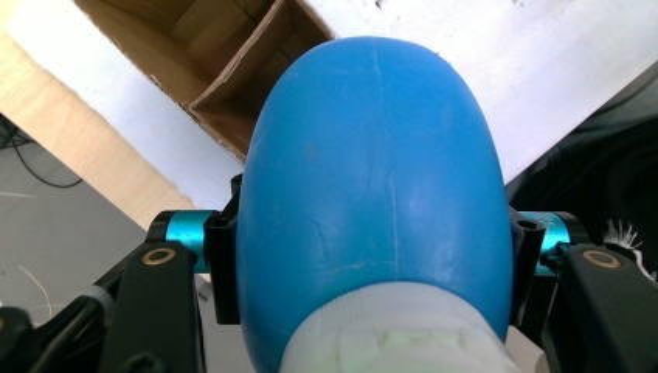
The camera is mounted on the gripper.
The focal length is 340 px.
Not the pixel distance, the real one: how far is the bottle at (371, 187) from the surface at (348, 179)? [centimetres] Just the number.
Answer:
0.5
Give the 3D distance separating the surface at (626, 167) and the surface at (362, 218). [centimetres] Just the number.
Answer:
55.1
Of the bottle at (371, 187) and the surface at (51, 244), which lies nearer to the camera?
Answer:
bottle at (371, 187)
Is the surface at (626, 167) less than 80 cm away from where the picture was taken? (yes/no)
Answer:
yes
Measure how far the surface at (565, 59) and the surface at (51, 244) are from each other. [centimetres] Just the number.
Answer:
147.2
Camera-wise, the surface at (537, 122) or the surface at (362, 218), which is closer?
Answer:
surface at (362, 218)
